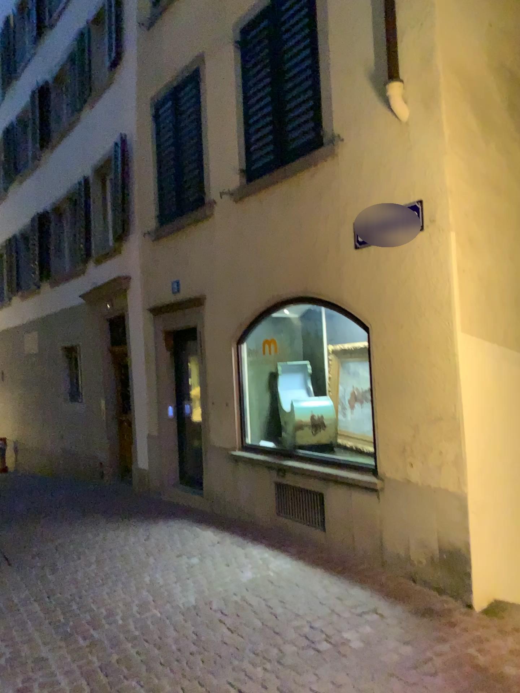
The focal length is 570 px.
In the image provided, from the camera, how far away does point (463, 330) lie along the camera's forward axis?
382cm

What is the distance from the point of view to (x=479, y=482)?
12.0 feet

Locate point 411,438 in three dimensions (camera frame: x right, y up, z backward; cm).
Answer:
(105, -69, -394)

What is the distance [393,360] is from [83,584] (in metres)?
2.93

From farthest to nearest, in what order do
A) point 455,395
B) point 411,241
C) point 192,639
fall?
point 411,241
point 455,395
point 192,639

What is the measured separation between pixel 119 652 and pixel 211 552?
171 centimetres

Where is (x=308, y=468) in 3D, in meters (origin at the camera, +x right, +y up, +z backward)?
(0.42, -1.09, -4.83)

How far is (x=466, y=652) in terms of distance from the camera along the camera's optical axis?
302 centimetres

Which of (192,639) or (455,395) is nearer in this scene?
(192,639)

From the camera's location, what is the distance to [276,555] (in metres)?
4.77

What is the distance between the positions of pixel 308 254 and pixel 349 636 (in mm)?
2873

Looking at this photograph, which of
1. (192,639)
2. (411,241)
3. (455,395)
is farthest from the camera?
(411,241)

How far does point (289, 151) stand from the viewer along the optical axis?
500cm

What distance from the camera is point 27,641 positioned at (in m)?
3.53

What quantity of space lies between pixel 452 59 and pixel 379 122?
0.61 m

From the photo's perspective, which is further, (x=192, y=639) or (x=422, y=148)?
(x=422, y=148)

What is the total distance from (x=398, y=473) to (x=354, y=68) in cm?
306

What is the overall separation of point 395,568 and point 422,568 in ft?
0.86

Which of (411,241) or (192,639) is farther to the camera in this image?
(411,241)

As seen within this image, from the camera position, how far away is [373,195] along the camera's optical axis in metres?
4.23

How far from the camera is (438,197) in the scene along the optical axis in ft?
12.2

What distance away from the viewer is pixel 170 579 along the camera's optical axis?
4.37 metres

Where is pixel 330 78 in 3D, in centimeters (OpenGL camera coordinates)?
(58, 210, -462)
